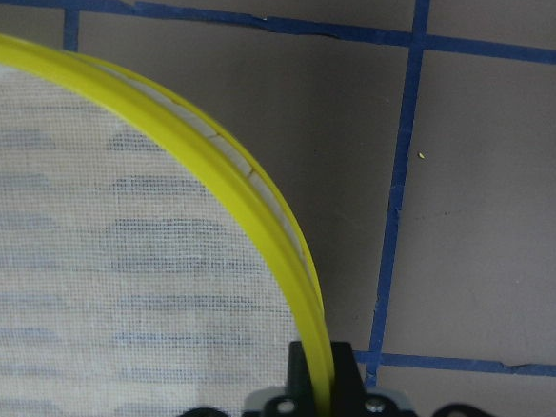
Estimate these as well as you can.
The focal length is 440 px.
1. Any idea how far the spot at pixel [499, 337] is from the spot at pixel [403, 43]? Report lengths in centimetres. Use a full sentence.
The estimated distance from the spot at pixel [403, 43] to the spot at pixel [499, 337] is 23.6 cm.
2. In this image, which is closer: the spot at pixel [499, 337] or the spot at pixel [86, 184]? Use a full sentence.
Of the spot at pixel [499, 337] and the spot at pixel [86, 184], the lower depth value goes to the spot at pixel [86, 184].
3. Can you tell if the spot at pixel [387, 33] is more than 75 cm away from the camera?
No.
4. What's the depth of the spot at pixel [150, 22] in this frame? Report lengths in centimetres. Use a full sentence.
Along the camera's viewing axis, the spot at pixel [150, 22] is 30.1 cm out.
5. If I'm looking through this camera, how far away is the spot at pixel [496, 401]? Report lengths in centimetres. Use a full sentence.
The z-distance from the camera to the spot at pixel [496, 401] is 35.4 cm.
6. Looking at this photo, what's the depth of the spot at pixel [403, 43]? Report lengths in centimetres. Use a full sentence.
The distance between the lens and the spot at pixel [403, 43] is 30.6 cm.
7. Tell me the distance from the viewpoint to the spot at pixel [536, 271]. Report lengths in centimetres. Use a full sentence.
The estimated depth of the spot at pixel [536, 271] from the camera is 33.6 cm.
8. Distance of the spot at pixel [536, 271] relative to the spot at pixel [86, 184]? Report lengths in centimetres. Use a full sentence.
The segment joining the spot at pixel [86, 184] and the spot at pixel [536, 271] has a length of 32.7 cm.
